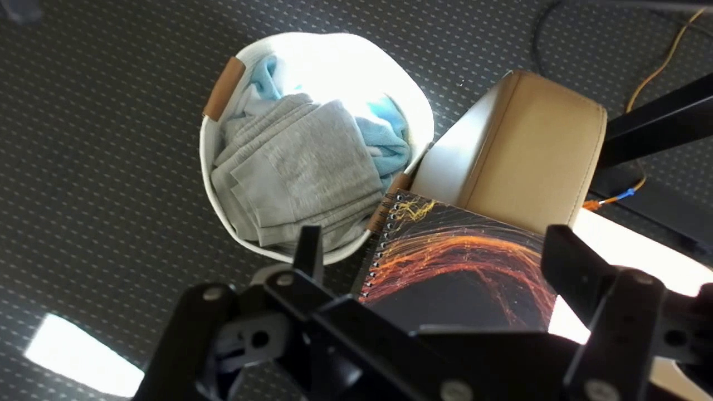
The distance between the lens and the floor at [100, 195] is 98.7 cm.
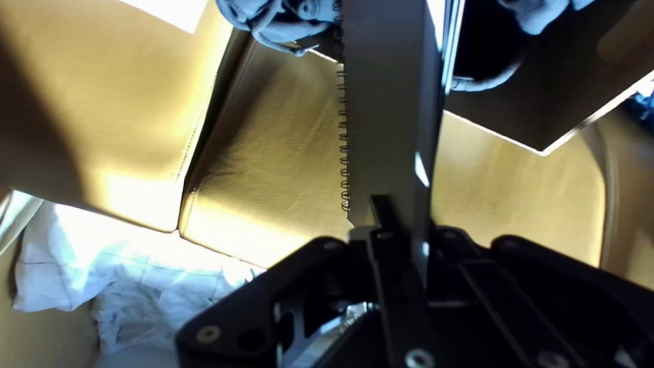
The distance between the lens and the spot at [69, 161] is 39.5 cm.
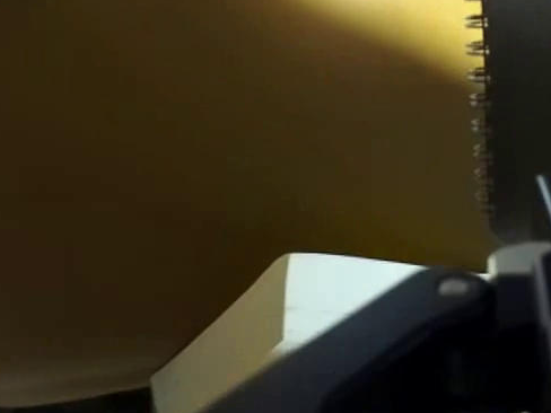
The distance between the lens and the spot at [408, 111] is 39.7 cm.
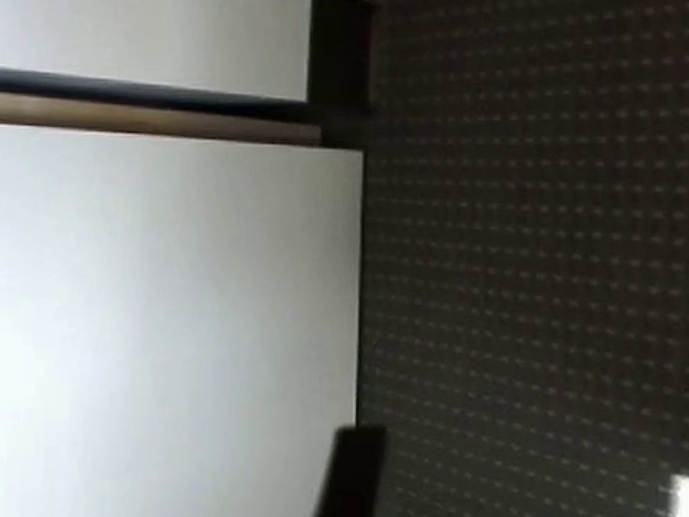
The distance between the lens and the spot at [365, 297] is 152.8 cm.
